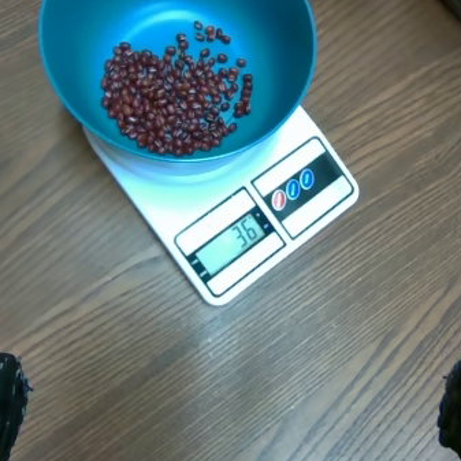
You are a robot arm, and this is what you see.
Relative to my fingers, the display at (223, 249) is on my left.
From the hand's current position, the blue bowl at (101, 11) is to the left.
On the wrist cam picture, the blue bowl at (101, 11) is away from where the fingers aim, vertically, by 2.7 inches up.
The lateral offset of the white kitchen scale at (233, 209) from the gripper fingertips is 0.3 inches to the left.
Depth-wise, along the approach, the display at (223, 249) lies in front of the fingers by 8.4 inches.
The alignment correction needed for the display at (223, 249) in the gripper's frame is 0.6 inches to the left and 3.5 inches down.
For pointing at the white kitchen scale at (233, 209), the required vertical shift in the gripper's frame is down.
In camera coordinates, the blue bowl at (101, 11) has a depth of 12.0 inches.
